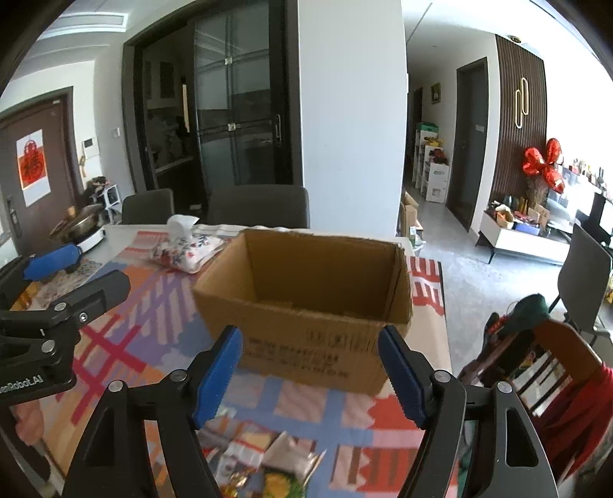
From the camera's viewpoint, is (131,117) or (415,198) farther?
(415,198)

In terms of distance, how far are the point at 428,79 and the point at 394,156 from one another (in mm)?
3748

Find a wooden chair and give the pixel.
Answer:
(544, 364)

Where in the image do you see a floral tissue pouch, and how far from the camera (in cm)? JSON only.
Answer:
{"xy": [188, 249], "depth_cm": 50.4}

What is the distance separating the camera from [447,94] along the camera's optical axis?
2.427m

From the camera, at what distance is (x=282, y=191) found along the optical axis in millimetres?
734

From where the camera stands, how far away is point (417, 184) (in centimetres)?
355.7

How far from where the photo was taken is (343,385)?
0.886 ft

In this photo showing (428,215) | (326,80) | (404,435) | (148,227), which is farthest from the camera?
(428,215)

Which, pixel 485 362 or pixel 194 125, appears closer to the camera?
pixel 485 362

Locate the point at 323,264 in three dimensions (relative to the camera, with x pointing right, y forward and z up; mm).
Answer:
(20, 346, -1)

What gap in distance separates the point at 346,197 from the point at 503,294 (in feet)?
4.854

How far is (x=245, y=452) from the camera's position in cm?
19.3

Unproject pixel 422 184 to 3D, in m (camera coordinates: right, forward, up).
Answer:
(1.808, 3.355, 1.277)

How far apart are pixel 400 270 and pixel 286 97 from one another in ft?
4.518

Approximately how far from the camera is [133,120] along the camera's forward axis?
4.346 ft

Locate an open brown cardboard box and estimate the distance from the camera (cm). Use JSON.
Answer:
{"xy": [307, 299], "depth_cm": 39.3}

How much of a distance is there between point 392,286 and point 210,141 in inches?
65.32

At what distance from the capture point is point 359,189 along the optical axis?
135.2cm

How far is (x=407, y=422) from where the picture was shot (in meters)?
0.233
